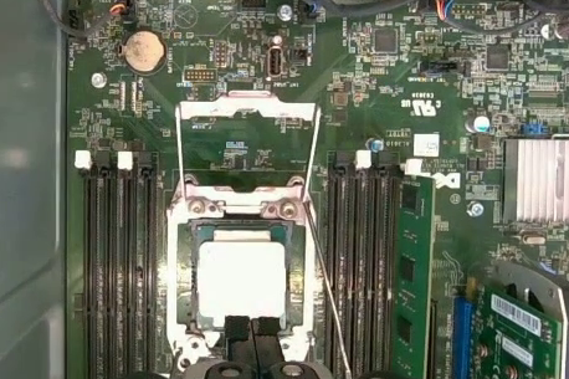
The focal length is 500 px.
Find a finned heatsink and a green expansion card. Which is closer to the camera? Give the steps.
Finned heatsink: at (554, 180), depth ≈ 24.4 cm
Green expansion card: at (524, 341), depth ≈ 20.1 cm
Comparison: 20.1 < 24.4
Closer: green expansion card
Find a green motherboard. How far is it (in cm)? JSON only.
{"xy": [239, 30], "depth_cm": 25.1}
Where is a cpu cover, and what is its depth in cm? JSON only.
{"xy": [246, 107], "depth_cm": 25.2}
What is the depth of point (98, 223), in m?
0.253
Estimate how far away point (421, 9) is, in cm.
25.0
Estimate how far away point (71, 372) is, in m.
0.254
